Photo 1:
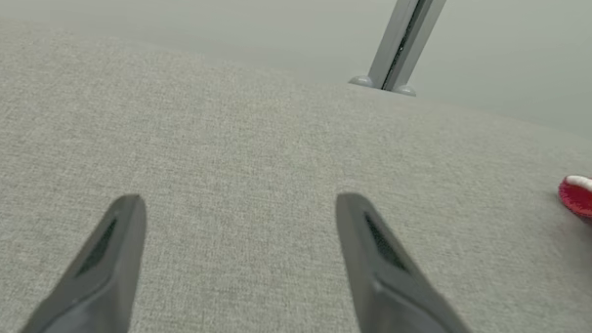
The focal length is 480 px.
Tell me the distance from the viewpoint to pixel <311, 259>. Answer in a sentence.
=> The camera is 9 inches from pixel <311, 259>.
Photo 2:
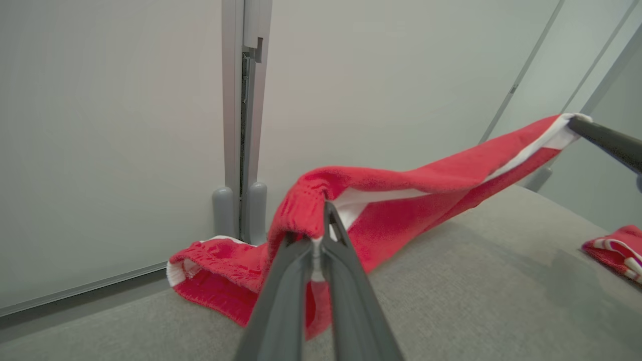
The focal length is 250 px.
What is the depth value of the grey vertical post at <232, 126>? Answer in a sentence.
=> I'd estimate 17 inches.
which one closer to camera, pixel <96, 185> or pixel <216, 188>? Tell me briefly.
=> Should be pixel <96, 185>.
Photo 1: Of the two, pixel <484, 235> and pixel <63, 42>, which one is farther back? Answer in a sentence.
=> I think pixel <63, 42>.
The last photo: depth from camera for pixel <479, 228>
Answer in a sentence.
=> I'd estimate 14 inches.
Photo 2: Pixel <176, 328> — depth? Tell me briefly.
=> Depth: 6 inches.
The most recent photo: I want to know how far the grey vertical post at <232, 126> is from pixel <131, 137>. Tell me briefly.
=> Around 6 inches.
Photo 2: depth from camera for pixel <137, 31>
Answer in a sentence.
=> I'd estimate 11 inches.
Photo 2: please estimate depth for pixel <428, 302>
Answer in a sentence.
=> I'd say 9 inches.
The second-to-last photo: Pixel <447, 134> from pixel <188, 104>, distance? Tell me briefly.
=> ~8 inches
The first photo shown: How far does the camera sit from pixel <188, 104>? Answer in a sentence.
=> That's 12 inches.
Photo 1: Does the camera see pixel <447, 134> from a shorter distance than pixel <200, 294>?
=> Nope
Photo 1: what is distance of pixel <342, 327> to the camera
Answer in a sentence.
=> The depth is 8 inches.
